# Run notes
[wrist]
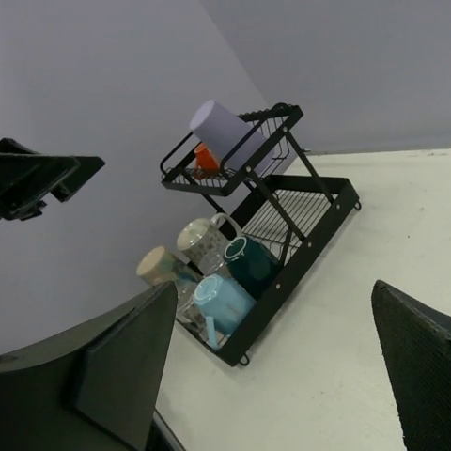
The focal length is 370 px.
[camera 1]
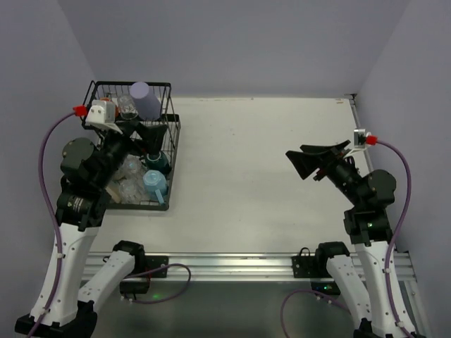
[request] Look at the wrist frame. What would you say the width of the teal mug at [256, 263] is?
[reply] Around 10cm, I'd say.
